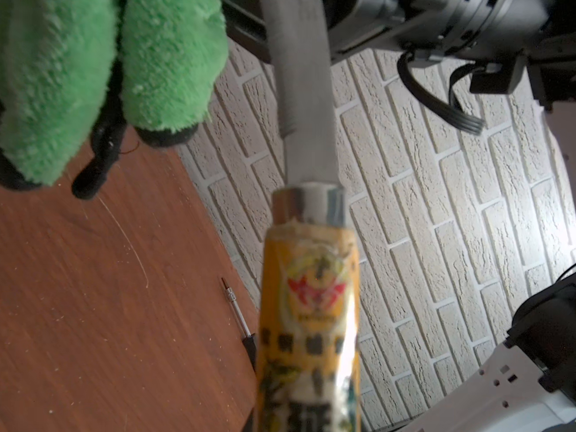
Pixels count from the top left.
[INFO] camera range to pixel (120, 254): 28.7cm
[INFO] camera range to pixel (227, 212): 58.5cm
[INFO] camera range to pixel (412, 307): 58.7cm
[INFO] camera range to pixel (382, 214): 56.2cm
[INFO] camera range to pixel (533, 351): 27.2cm
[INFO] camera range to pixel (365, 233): 57.1cm
